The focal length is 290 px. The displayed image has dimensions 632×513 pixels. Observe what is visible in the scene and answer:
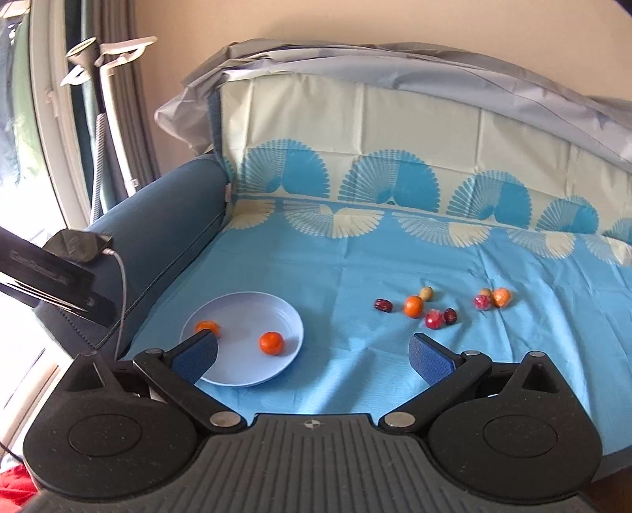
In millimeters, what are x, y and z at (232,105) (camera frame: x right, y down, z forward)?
(-224, -436, 709)

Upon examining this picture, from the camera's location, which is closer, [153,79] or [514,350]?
[514,350]

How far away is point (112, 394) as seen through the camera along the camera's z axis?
57 millimetres

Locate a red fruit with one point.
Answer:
(433, 318)

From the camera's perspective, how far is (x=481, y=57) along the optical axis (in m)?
0.57

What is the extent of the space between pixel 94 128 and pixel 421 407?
1.05 m

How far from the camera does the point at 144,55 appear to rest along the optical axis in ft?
2.53

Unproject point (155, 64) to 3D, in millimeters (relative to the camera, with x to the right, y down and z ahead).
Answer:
(-588, -743, 797)

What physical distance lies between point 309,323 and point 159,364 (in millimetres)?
400

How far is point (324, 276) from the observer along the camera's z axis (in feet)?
1.87

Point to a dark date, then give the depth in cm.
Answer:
[382,305], 48.0 cm

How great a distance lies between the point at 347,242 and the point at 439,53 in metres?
0.59

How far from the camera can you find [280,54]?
2.082 feet

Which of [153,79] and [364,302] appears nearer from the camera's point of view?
[364,302]

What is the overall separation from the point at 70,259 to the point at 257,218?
1.607ft

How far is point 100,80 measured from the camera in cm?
56.7

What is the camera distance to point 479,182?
659 mm

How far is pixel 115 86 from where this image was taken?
0.69 m

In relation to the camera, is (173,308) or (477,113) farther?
(477,113)
